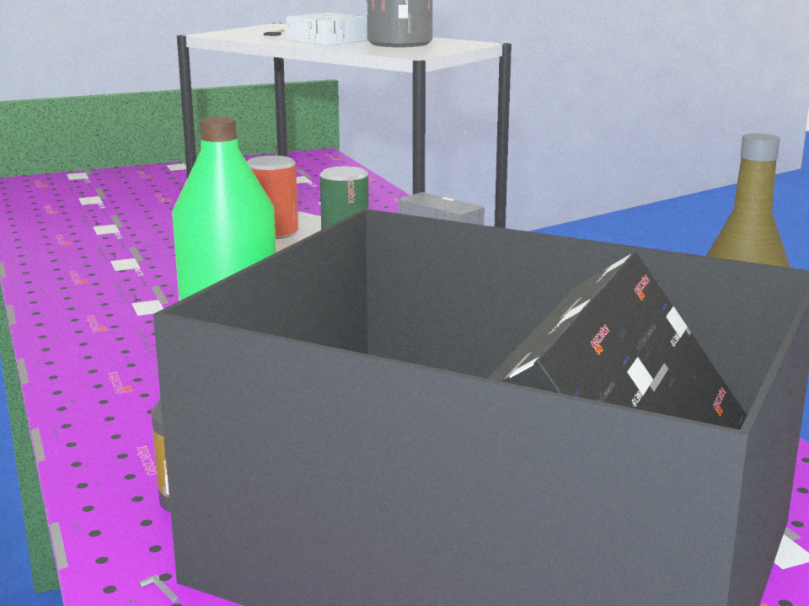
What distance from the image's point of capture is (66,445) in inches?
40.91

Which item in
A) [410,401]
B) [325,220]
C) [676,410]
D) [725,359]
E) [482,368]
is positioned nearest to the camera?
[410,401]

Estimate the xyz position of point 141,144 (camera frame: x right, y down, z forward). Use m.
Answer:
(-0.504, -0.304, 2.096)

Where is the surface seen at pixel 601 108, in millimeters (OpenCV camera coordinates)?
(871, -863, 4843)

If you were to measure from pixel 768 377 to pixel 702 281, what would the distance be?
230 mm

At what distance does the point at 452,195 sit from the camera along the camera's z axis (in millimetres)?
4480

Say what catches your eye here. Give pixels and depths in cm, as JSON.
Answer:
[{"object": "box", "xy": [326, 29], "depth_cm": 140.7}]

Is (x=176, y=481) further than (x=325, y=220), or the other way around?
(x=325, y=220)

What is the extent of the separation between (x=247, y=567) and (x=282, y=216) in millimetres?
866

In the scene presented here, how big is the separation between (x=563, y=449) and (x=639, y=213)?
455.6 cm

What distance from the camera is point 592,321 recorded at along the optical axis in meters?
0.73

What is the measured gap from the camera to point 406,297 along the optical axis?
3.307 feet

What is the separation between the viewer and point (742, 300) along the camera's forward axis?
86.5cm

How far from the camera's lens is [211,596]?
816mm

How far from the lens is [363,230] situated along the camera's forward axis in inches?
39.39

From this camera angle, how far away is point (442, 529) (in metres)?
0.70

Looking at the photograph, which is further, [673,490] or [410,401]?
[410,401]

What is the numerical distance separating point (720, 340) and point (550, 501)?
0.30 m
